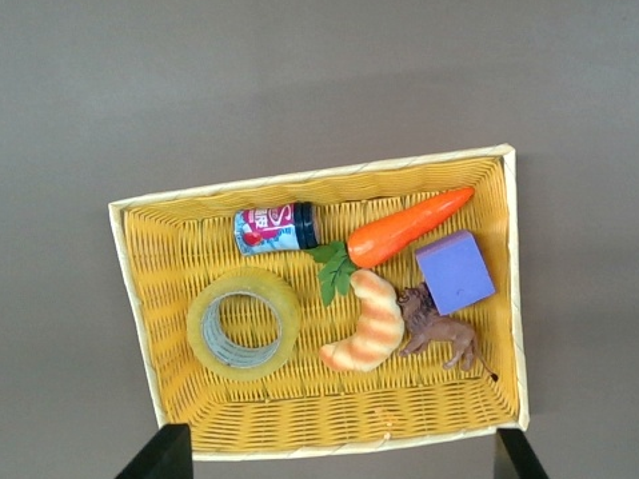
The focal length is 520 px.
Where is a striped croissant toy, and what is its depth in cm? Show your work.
Pixel: (380, 328)
Endpoints: (350, 369), (387, 282)
Apparent size = sqrt((387 - 350)^2 + (369 - 282)^2) = 95 px
Physical size ≈ 10.4 cm
Distance from the camera = focal length * physical size / apparent size = 520 * 10.4 / 95 = 56.9 cm
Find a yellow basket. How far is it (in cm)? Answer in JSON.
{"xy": [303, 410], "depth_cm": 58.4}
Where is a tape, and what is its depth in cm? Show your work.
Pixel: (235, 362)
Endpoints: (187, 324), (299, 324)
Apparent size = 299 - 187 = 112 px
Physical size ≈ 11.3 cm
Distance from the camera = focal length * physical size / apparent size = 520 * 11.3 / 112 = 52.5 cm
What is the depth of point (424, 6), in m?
0.514
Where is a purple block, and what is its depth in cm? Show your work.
Pixel: (451, 262)
Endpoints: (441, 238), (469, 305)
Apparent size = sqrt((469 - 441)^2 + (305 - 238)^2) = 73 px
Physical size ≈ 7.0 cm
Distance from the camera = focal length * physical size / apparent size = 520 * 7.0 / 73 = 49.9 cm
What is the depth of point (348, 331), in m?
0.579
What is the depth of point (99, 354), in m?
0.588
